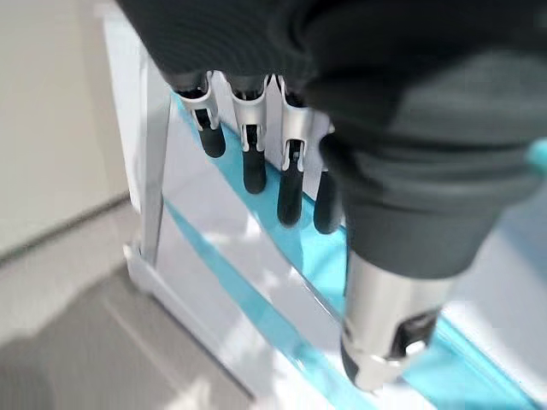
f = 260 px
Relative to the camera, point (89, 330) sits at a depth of 488 millimeters.
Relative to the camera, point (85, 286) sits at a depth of 516 millimeters.
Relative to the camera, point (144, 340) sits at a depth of 514 millimeters.
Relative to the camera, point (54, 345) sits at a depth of 460 millimeters.
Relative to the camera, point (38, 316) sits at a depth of 469 millimeters.
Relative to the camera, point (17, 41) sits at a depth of 311 millimeters.
